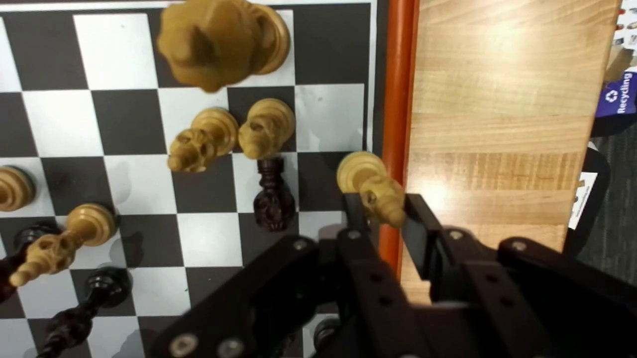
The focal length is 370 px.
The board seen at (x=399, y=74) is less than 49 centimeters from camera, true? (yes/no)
yes
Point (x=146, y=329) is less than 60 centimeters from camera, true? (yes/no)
yes
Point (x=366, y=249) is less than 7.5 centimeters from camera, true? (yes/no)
no
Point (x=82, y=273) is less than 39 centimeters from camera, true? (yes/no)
yes
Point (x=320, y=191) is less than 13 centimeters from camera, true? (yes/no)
no
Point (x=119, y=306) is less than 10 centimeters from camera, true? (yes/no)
no
